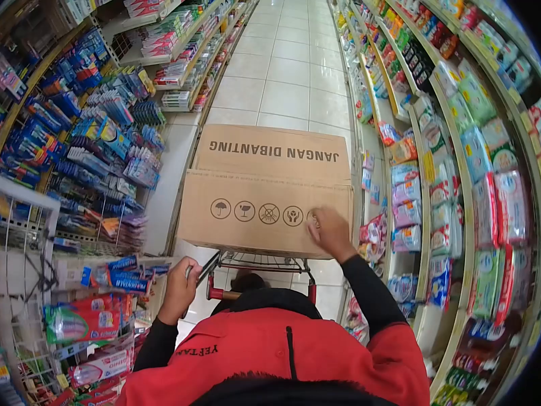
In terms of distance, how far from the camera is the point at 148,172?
106.6 centimetres

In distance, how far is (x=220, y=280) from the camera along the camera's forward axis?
1.19 metres

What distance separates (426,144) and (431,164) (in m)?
0.14

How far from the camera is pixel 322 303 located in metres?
1.32

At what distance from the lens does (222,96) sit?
1.67 meters

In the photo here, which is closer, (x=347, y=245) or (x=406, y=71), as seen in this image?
(x=347, y=245)

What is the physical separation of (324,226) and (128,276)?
1.940ft

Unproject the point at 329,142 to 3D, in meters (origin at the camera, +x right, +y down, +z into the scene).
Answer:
(0.198, -0.200, 0.651)

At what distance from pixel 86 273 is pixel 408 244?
1181 mm

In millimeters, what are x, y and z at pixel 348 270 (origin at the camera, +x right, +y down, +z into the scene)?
(175, 150, 422)

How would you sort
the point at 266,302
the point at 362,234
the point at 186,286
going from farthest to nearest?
1. the point at 362,234
2. the point at 266,302
3. the point at 186,286

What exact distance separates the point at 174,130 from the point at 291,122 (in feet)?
3.00

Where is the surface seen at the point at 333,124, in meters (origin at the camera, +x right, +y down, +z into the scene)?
(0.557, -0.669, 1.655)

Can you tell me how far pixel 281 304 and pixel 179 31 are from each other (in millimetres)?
1231

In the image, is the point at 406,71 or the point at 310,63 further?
the point at 310,63

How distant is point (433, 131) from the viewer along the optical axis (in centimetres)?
70.5

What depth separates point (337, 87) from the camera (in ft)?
6.06

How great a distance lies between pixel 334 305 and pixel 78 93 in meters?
1.94

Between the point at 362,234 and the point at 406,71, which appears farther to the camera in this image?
the point at 362,234

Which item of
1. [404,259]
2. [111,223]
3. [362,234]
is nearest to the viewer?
[111,223]

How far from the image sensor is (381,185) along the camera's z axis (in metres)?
1.35

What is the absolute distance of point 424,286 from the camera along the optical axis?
58.7 centimetres

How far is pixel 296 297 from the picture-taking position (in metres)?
0.44
